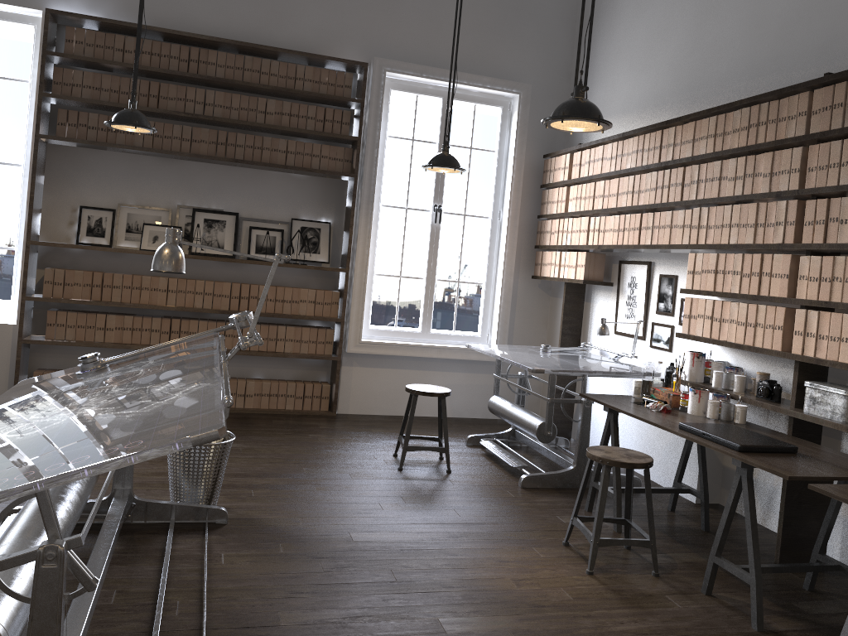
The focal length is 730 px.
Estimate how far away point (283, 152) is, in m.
6.139
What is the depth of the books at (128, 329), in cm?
589.6
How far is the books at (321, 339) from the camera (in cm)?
633.1
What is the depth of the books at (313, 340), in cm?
631.1
